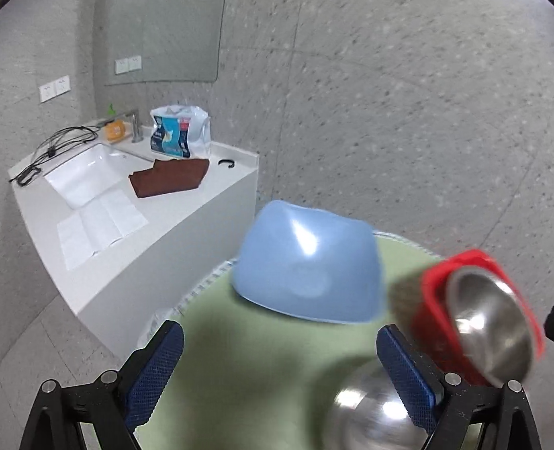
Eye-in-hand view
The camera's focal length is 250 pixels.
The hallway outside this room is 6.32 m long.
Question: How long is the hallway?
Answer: The hallway is 6.32 m long.

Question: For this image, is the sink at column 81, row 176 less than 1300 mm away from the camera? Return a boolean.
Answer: true

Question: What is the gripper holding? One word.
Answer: Nothing

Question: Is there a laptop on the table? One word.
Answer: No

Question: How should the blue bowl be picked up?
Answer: Grip it gently by its edge and lift it slowly.

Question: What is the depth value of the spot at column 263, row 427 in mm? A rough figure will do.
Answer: 182 mm

